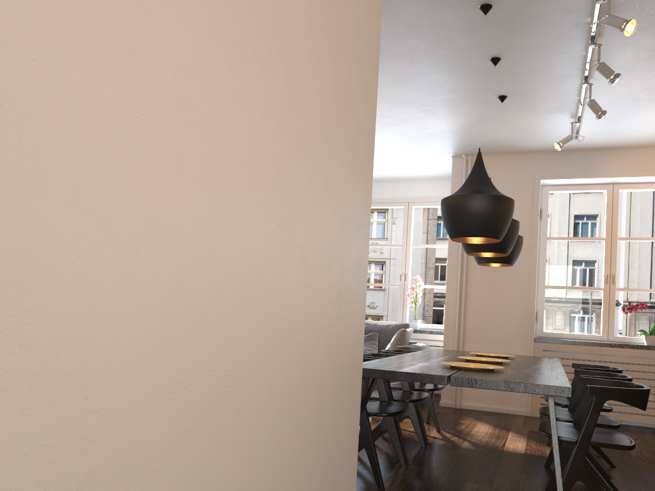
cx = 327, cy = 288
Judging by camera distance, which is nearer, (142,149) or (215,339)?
(142,149)

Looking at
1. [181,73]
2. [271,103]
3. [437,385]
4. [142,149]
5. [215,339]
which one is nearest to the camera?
[142,149]

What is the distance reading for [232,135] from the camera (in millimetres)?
735

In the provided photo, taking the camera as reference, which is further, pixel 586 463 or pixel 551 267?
pixel 551 267

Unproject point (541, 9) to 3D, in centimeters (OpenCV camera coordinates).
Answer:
(125, -163, 331)

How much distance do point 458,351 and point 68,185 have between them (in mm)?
4648

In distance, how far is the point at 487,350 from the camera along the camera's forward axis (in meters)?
6.09

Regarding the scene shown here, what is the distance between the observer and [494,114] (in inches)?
197

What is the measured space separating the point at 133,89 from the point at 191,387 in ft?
1.10

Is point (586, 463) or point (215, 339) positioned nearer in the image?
point (215, 339)

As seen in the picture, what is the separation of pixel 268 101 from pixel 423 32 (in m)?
3.22

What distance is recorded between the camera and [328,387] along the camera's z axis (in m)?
1.10

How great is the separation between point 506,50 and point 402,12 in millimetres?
862

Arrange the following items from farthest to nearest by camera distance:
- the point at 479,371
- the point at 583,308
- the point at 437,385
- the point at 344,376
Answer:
1. the point at 583,308
2. the point at 437,385
3. the point at 479,371
4. the point at 344,376

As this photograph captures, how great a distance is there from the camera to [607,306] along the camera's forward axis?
19.4ft

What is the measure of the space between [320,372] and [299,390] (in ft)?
0.32

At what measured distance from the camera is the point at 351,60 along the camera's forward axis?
1153 mm

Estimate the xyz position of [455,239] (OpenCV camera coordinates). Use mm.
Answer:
(759, -289, 3362)

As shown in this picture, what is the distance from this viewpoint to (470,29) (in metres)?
3.57

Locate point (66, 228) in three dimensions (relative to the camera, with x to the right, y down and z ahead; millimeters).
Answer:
(-225, -51, 488)

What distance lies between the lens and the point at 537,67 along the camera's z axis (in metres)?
4.05

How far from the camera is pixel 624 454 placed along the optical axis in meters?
4.31

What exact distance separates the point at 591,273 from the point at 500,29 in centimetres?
5362
